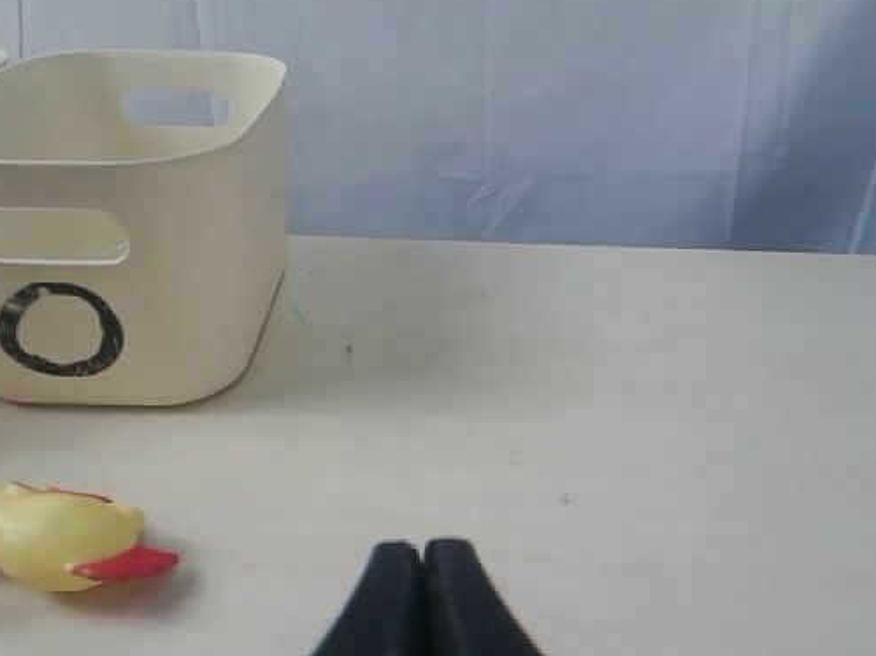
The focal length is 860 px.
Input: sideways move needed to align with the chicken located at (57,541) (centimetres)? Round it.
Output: Roughly 14 centimetres left.
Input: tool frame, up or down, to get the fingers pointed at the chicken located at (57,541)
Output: Go down.
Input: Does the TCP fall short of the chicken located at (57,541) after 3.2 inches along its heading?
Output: yep
